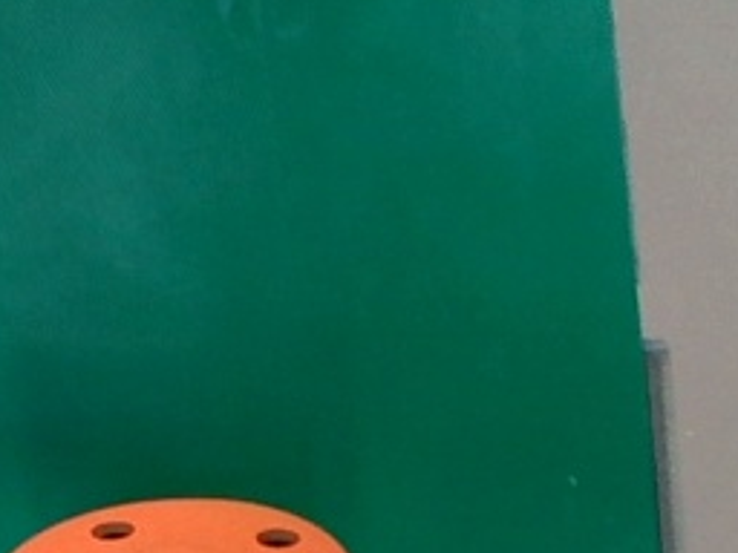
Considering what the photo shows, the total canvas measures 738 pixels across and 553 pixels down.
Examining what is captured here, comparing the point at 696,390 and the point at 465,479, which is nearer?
the point at 465,479

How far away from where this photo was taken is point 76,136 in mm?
200

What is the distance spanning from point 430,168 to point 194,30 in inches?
1.98

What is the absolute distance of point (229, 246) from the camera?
0.675 feet

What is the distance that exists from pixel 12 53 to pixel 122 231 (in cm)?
3.7

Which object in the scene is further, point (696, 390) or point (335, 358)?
point (696, 390)

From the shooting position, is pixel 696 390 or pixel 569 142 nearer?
pixel 569 142

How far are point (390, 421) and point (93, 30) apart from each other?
9.0cm

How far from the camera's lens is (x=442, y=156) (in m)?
0.21

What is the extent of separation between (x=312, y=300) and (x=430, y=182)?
31mm

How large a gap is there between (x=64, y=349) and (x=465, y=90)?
0.291 feet

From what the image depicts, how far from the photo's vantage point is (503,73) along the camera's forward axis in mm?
219

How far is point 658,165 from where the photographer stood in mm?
305

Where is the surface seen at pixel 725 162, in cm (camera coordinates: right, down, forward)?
(9.3, -2.9, 31.0)

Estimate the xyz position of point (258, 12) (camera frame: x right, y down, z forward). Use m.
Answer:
(-0.021, -0.048, 0.210)

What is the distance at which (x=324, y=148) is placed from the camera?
211mm

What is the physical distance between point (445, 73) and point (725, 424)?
0.466ft

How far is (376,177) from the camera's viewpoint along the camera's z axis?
21.3 cm

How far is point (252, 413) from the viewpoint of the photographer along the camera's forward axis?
0.20 meters

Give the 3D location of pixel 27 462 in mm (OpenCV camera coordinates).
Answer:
(-62, 33, 195)

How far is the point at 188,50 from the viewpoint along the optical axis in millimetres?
206
